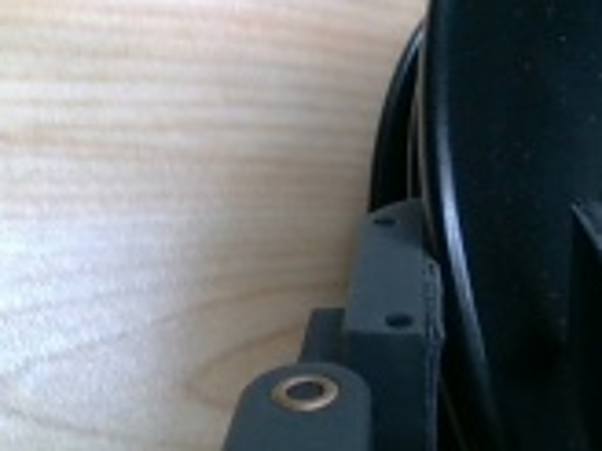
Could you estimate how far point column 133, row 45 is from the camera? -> about 15.9 cm
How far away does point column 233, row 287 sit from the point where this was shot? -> about 14.5 cm
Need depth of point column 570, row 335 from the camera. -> about 10.8 cm
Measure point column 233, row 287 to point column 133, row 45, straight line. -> about 5.1 cm
